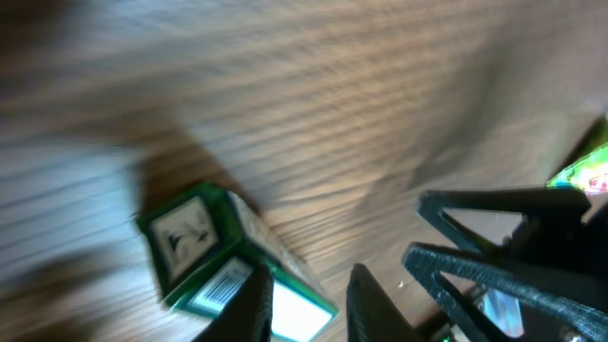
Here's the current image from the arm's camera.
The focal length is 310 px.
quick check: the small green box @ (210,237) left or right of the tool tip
Left.
